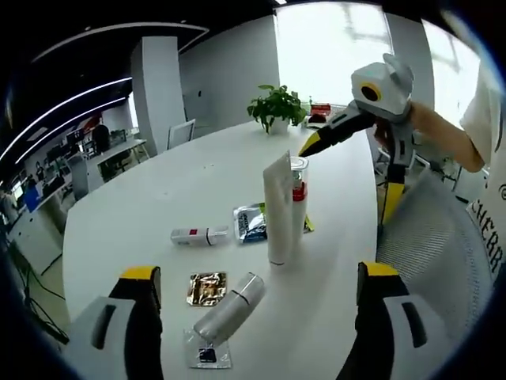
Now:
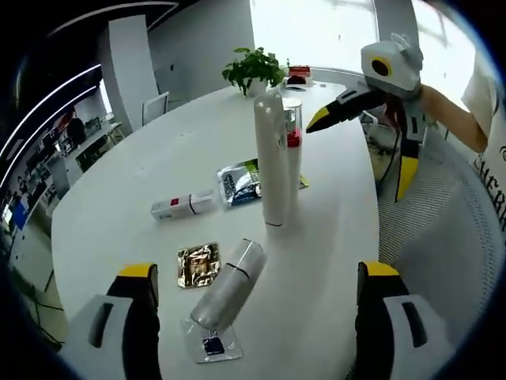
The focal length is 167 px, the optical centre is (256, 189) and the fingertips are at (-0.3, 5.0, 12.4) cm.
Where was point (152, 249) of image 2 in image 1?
[166, 269]
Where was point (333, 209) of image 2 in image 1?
[333, 252]
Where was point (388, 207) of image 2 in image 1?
[386, 251]
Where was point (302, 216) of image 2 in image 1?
[303, 258]
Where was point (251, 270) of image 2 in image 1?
[251, 298]
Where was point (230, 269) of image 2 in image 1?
[234, 295]
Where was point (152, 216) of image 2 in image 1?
[171, 241]
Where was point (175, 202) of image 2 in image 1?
[193, 232]
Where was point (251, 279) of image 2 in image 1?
[251, 305]
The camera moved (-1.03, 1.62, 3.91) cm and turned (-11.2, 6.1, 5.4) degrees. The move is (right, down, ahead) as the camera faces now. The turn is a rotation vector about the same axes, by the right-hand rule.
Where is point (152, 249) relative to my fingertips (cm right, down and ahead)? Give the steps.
Same point in image 1: (166, 269)
Lens distortion: too large to triangulate
Depth ≈ 22.5 cm
Right of the camera ≈ -17.4 cm
Down from the camera ≈ 10.0 cm
Offset = (right, down, depth) - fingertips = (-17.4, 10.0, 22.5) - (-0.3, 5.0, 12.4) = (-17.1, 5.0, 10.1) cm
Between the fingers? no
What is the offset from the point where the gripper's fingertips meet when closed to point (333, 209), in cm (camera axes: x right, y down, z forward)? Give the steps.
Same point in image 1: (333, 252)
Lens distortion: too large to triangulate
Depth ≈ 25.4 cm
Right of the camera ≈ 12.6 cm
Down from the camera ≈ 3.3 cm
Offset = (right, down, depth) - fingertips = (12.6, 3.3, 25.4) - (-0.3, 5.0, 12.4) = (12.9, -1.7, 13.0) cm
Between the fingers? no
